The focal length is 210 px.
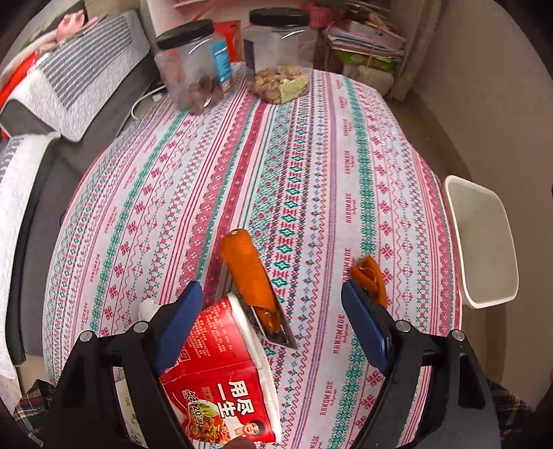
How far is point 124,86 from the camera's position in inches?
23.01

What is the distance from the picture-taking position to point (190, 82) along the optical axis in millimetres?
264

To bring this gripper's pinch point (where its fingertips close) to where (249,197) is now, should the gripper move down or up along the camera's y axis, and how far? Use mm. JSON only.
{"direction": "up", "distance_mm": 72}

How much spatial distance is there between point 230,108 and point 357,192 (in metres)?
0.248

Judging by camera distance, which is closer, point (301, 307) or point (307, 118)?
point (301, 307)

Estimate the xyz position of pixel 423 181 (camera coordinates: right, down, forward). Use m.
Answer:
(0.233, -0.073, 0.261)

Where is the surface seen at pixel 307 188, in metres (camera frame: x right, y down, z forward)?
(0.043, -0.049, 0.255)

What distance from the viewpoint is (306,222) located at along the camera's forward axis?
237mm

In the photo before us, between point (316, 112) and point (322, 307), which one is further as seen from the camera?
point (316, 112)

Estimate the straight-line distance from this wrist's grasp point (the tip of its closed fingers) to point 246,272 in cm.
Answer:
3.0

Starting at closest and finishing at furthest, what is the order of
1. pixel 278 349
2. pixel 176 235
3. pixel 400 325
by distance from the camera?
pixel 400 325, pixel 278 349, pixel 176 235

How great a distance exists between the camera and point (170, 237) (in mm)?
229

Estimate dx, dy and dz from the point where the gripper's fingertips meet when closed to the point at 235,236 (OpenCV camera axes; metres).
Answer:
(-0.027, -0.029, 0.029)

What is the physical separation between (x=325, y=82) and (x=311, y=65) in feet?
0.282

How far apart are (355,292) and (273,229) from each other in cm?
14.5

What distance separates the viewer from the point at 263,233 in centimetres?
23.1

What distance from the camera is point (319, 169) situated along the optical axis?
0.875ft

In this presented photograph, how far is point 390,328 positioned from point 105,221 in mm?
339

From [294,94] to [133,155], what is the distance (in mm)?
298

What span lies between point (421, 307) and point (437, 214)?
0.445ft

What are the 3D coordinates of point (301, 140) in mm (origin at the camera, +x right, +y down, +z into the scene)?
(43, -129, 290)

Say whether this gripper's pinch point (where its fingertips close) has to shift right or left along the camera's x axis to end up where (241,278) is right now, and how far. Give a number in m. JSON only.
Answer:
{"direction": "left", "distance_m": 0.023}

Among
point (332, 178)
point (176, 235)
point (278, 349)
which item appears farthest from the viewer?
point (332, 178)

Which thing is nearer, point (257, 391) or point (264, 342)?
point (257, 391)

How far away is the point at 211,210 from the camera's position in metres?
0.245

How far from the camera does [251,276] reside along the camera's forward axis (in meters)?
0.153

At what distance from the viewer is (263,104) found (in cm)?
32.5
